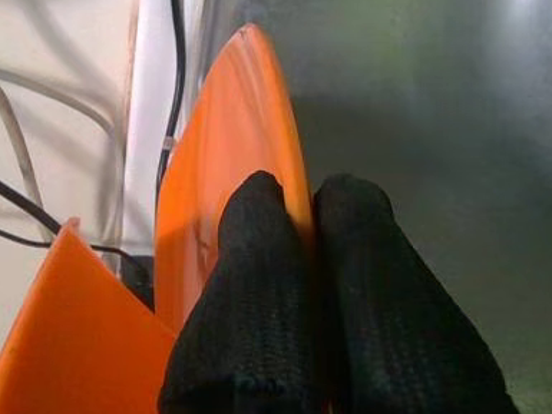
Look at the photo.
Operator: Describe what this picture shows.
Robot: Two black gripper fingers are closed around the edge of a smooth orange plate-like object, with another orange piece and some cables to the left and a dull grey-green surface to the right.
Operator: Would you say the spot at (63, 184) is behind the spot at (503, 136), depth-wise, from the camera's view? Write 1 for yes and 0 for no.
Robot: 1
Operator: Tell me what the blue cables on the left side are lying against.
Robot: The cables there are black and pale, not blue, and they are against a whitish surface.
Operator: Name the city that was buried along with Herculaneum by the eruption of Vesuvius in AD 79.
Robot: Pompeii was buried in that eruption.
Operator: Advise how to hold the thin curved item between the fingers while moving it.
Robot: Pinch the rim firmly and move slowly.
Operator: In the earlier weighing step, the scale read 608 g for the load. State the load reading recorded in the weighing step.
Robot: 608 g
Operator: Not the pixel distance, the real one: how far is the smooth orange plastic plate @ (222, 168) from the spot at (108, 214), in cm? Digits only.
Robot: 32
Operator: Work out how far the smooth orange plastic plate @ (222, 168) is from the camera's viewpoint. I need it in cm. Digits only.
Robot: 17
